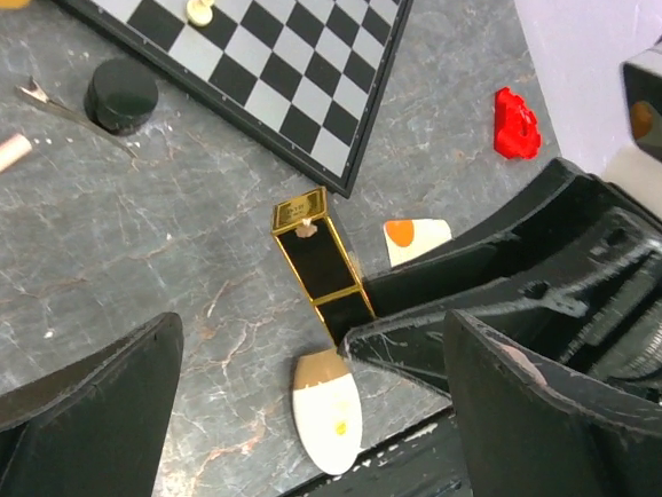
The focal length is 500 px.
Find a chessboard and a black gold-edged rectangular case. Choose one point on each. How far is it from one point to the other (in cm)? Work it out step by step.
Chessboard: at (286, 60), depth ~ 44.9 cm
Black gold-edged rectangular case: at (321, 259), depth ~ 18.9 cm
Gap across the image ~ 18.5 cm
Depth gap = 44.9 - 18.9 = 26.0 cm
Straight-line distance = sqrt(gap across the image**2 + depth gap**2) = sqrt(18.5**2 + 26.0**2) = 31.9 cm
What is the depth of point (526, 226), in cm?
21.6
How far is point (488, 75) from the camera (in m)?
0.682
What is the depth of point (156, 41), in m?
0.378
